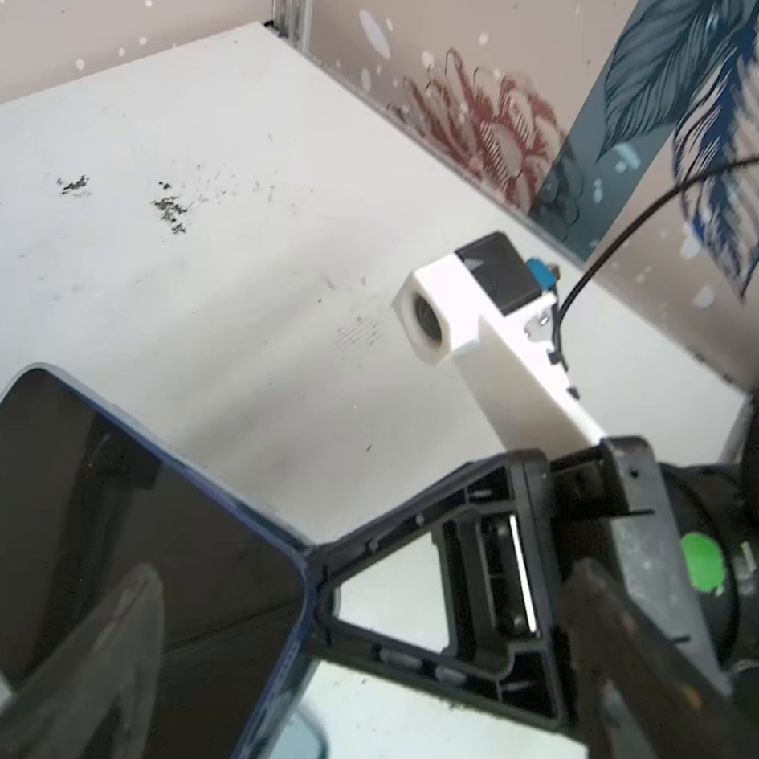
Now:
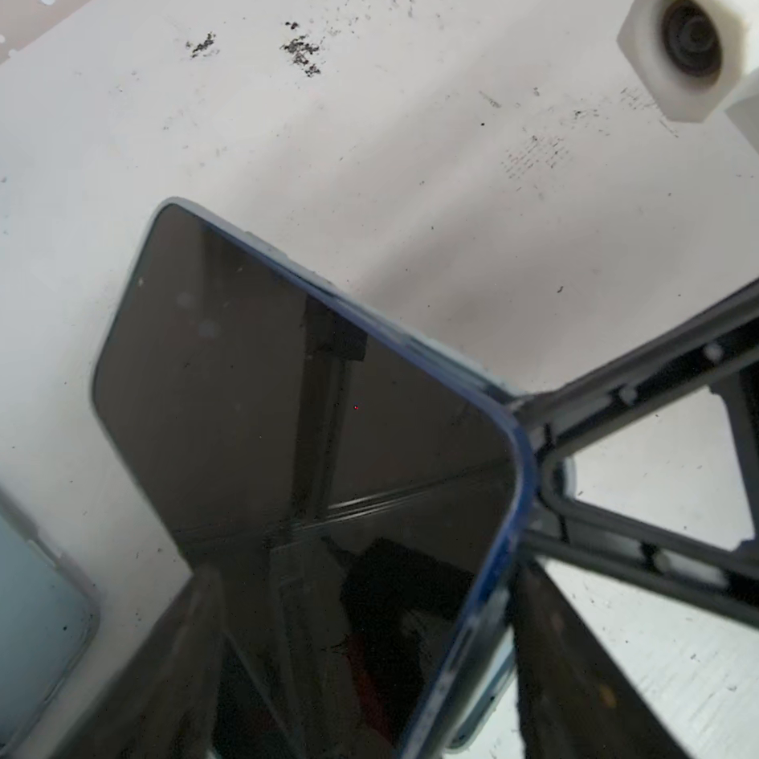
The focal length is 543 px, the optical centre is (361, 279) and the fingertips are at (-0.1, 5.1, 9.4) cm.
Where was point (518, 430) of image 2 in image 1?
[307, 570]
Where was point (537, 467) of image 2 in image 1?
[317, 594]
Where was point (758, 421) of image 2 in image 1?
[451, 562]
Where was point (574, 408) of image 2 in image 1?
[342, 554]
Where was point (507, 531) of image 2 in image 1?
[293, 638]
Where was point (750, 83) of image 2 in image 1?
[456, 352]
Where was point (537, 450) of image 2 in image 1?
[317, 583]
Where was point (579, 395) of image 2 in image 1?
[347, 545]
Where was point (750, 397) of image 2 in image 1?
[448, 546]
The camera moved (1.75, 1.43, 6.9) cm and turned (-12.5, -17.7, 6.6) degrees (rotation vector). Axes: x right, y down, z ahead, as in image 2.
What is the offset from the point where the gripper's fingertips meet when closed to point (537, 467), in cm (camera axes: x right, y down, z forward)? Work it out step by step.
Same point in image 1: (317, 594)
Lens distortion: small, but non-square pixels can throw off triangulation
Estimated depth ≈ 9.7 cm
Right of the camera ≈ 3.1 cm
Down from the camera ≈ 3.1 cm
Offset = (right, down, depth) - fingertips = (3.1, 3.1, 9.7) - (-0.1, 5.1, 9.4) = (3.2, -2.0, 0.3) cm
Would the fingertips close on that exact spot? maybe
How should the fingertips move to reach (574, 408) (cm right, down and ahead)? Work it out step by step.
Same point in image 1: (342, 554)
Lens distortion: small, but non-square pixels can throw off triangulation
Estimated depth ≈ 9.8 cm
Right of the camera = (x - centre x) * depth / focal length = (574 - 361) * 9.8 / 543 = 3.8 cm
Down from the camera = (y - centre y) * depth / focal length = (408 - 279) * 9.8 / 543 = 2.3 cm
Offset = (right, down, depth) - fingertips = (3.8, 2.3, 9.8) - (-0.1, 5.1, 9.4) = (3.9, -2.8, 0.4) cm
Would the fingertips close on that exact spot? no
